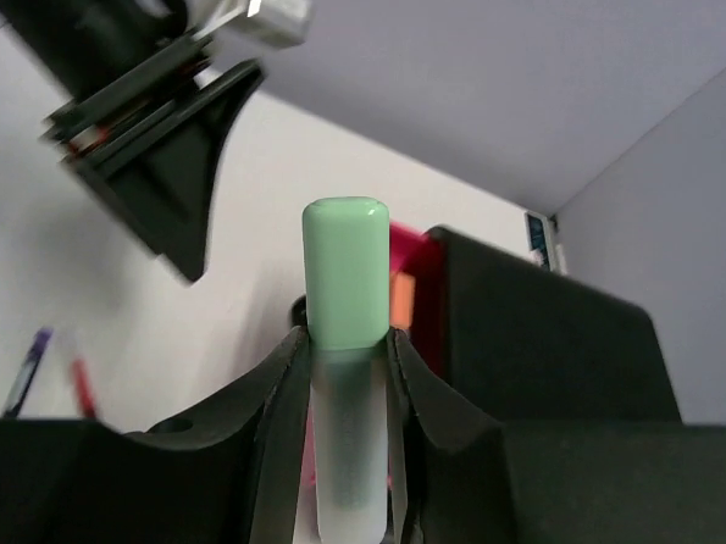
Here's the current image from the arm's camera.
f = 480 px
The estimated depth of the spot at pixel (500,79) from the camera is 61.4 cm.
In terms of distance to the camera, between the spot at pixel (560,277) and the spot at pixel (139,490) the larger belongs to the spot at pixel (560,277).
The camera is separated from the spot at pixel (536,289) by 32.8 cm.
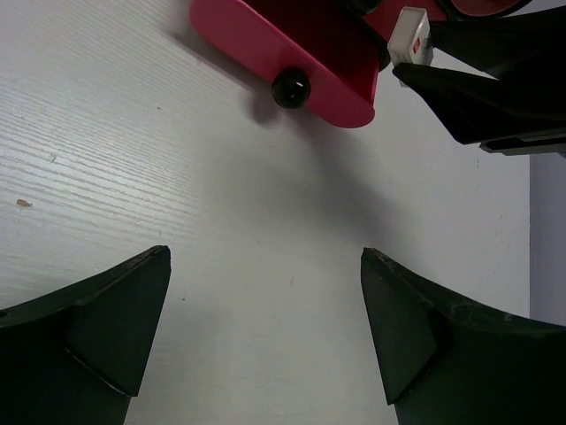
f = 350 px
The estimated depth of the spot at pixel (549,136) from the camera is 19.9 cm.
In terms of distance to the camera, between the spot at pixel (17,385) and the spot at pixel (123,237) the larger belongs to the spot at pixel (123,237).
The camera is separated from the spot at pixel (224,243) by 26.2 cm.
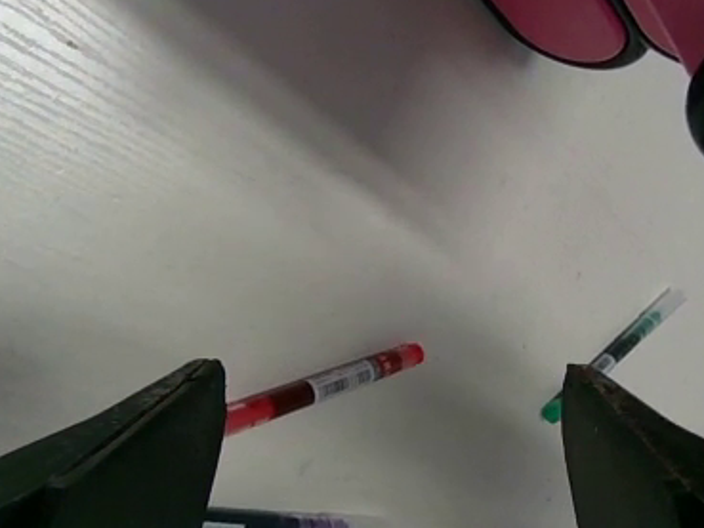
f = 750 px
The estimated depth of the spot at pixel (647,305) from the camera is 45.5 cm.
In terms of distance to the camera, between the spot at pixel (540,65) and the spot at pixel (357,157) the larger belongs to the spot at pixel (540,65).
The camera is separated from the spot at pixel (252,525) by 27.9 cm.
